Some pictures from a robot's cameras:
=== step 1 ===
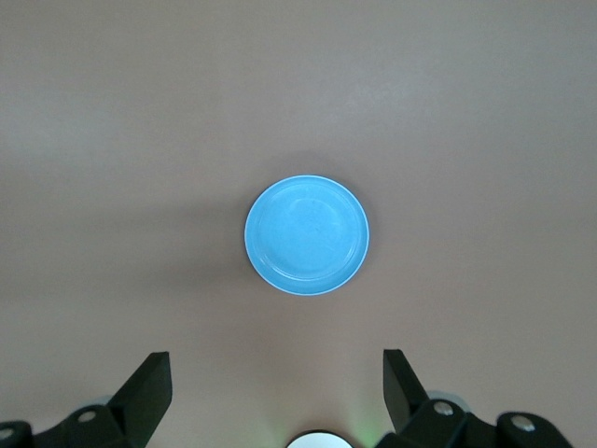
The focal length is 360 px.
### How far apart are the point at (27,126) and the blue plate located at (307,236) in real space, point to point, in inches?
Around 18.8 inches.

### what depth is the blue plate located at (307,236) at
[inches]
Around 23.4 inches.

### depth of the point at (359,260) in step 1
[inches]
Around 22.9 inches.

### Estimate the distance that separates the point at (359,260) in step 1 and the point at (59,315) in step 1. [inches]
Around 21.3 inches.

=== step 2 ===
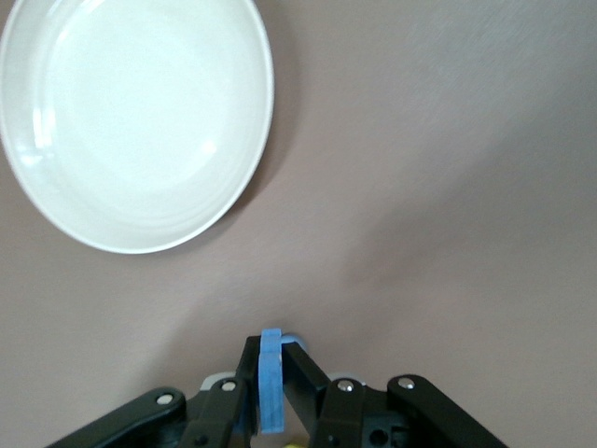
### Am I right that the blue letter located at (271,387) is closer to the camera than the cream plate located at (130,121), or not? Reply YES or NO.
YES.

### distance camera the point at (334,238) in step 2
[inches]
Around 9.1 inches.

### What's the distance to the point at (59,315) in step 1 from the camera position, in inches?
Around 25.2 inches.

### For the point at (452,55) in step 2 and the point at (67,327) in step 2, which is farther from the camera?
The point at (67,327) in step 2.

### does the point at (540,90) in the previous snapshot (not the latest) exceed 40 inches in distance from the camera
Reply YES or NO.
NO.

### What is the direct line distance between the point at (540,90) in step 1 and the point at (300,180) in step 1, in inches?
Around 15.2 inches.

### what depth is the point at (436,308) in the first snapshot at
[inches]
Around 24.5 inches.

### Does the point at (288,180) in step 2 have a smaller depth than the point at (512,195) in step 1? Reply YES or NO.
YES.

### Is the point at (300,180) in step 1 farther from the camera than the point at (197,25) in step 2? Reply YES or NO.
YES.

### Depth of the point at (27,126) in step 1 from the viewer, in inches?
Around 22.3 inches.

